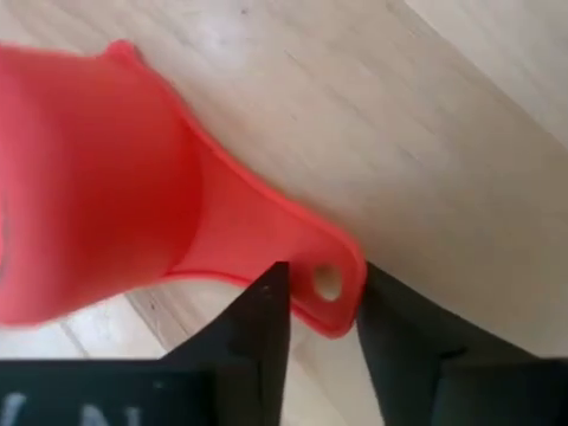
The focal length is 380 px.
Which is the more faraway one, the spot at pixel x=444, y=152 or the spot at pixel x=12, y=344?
Comparing the spot at pixel x=444, y=152 with the spot at pixel x=12, y=344, the object at greater depth is the spot at pixel x=12, y=344.

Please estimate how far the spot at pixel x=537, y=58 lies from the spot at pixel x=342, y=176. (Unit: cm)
Straight-line distance, the spot at pixel x=537, y=58 to the spot at pixel x=342, y=176: 4.9 cm.

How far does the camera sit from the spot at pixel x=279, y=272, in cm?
The photo places the spot at pixel x=279, y=272 at a depth of 9.7 cm.

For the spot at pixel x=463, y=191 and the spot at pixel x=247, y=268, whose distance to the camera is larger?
From the camera's viewpoint, the farther of the spot at pixel x=463, y=191 and the spot at pixel x=247, y=268 is the spot at pixel x=247, y=268.

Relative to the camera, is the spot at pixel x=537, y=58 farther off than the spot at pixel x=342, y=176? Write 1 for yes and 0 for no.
0

